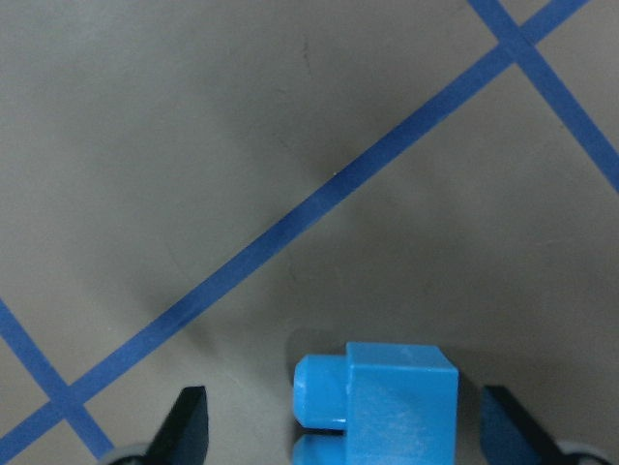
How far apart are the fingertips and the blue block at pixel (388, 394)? Approx. 1.5 cm.
